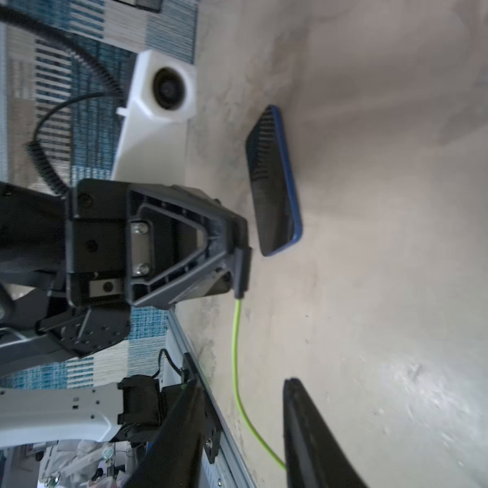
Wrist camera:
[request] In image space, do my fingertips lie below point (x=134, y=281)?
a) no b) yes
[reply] b)
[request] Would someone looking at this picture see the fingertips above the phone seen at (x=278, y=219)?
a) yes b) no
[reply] b)
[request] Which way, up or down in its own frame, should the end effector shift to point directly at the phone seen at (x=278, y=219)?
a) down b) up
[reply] a)
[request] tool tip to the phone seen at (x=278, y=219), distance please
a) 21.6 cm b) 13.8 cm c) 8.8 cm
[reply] a)
